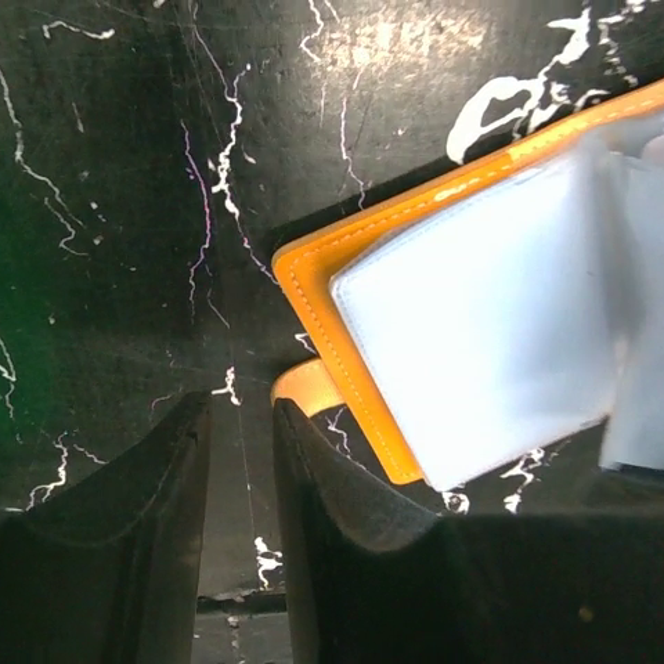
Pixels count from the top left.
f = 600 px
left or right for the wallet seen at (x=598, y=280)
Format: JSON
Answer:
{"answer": "right"}
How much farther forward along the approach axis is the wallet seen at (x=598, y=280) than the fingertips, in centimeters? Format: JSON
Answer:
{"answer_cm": 2.4}
